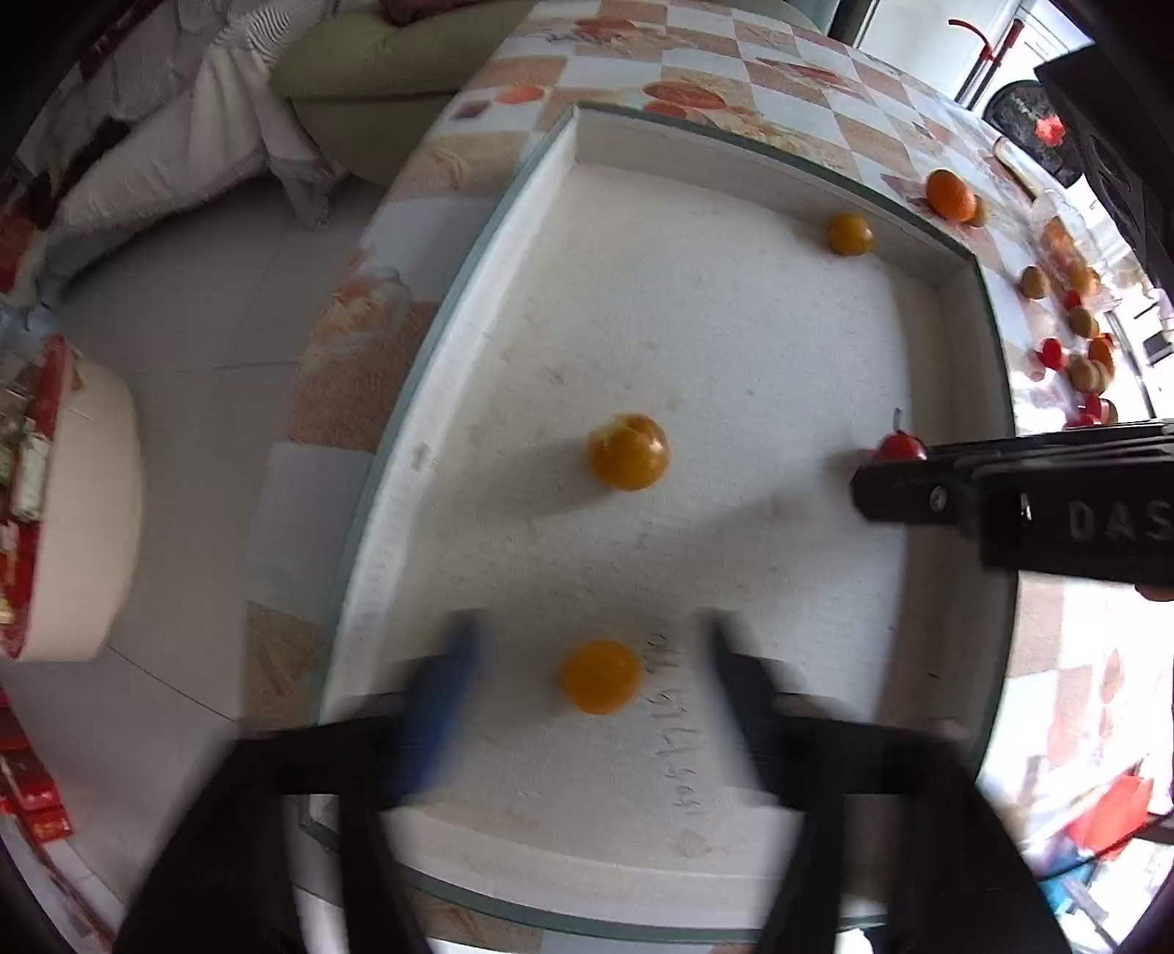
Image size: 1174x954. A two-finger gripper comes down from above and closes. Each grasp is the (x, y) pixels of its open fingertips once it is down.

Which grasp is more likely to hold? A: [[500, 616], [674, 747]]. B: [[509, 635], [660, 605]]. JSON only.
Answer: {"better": "A", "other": "slips"}

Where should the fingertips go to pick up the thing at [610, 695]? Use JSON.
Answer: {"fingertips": [[525, 691], [673, 651]]}

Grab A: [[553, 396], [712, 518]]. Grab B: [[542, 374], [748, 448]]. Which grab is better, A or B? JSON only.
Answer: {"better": "A", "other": "slips"}

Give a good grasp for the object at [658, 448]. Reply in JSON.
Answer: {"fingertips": [[553, 439], [696, 487]]}

